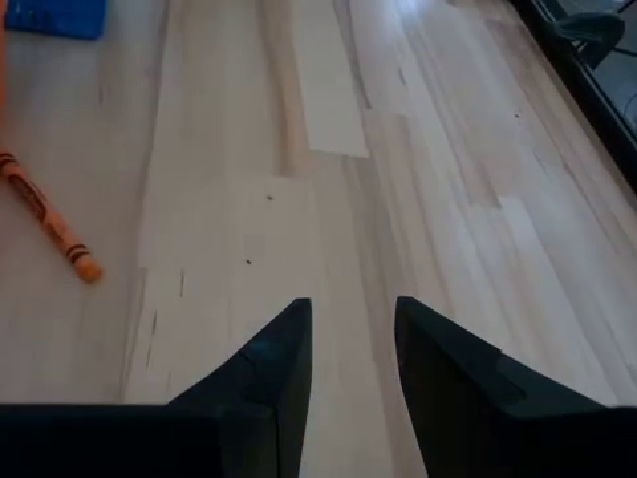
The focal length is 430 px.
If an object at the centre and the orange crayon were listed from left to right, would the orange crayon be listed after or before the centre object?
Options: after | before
before
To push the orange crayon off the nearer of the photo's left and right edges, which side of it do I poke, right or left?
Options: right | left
right
